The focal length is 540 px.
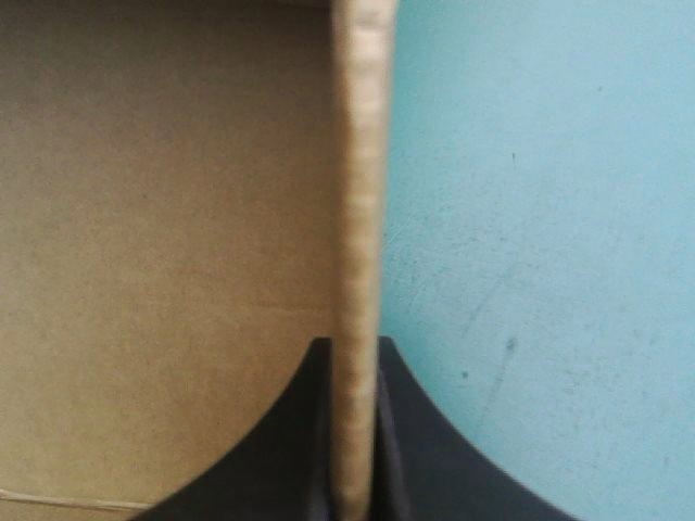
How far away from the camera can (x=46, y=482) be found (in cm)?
18.7

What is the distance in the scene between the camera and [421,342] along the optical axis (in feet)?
1.253

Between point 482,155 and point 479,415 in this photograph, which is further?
point 482,155

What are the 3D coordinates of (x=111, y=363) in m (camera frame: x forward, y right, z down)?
(0.175, -0.076, 0.042)

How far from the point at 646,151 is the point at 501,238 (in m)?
0.127

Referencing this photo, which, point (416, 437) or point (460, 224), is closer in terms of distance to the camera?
point (416, 437)

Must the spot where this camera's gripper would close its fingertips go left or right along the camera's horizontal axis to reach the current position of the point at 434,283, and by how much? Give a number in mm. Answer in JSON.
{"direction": "right", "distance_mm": 64}

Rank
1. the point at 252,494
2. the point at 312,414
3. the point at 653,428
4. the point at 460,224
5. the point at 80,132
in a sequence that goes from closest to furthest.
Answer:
1. the point at 252,494
2. the point at 312,414
3. the point at 80,132
4. the point at 653,428
5. the point at 460,224

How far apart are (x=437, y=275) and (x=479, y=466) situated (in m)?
0.327

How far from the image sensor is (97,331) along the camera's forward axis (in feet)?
0.570

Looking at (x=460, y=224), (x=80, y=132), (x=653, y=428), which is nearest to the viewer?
(x=80, y=132)

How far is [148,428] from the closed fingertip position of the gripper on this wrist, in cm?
9.3

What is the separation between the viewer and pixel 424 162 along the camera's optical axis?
427 millimetres

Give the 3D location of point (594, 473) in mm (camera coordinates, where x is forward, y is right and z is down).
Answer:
(341, 156, 150)

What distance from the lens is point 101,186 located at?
16.4 cm

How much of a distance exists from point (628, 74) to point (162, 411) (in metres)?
0.418

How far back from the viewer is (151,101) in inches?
6.16

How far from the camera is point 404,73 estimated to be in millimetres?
456

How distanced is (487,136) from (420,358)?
0.182 metres

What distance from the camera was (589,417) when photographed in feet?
1.154

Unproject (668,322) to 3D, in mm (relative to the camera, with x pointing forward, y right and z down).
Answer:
(363, 216, 59)

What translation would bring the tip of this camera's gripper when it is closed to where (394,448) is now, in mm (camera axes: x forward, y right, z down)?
(-46, 6, -2)

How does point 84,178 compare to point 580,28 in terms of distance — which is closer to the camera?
point 84,178

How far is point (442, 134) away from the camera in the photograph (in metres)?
0.432

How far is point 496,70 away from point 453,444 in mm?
416

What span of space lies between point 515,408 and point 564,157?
0.189 metres

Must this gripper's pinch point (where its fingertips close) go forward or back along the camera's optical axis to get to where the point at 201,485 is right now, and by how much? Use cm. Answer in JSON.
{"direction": "back", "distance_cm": 5.6}
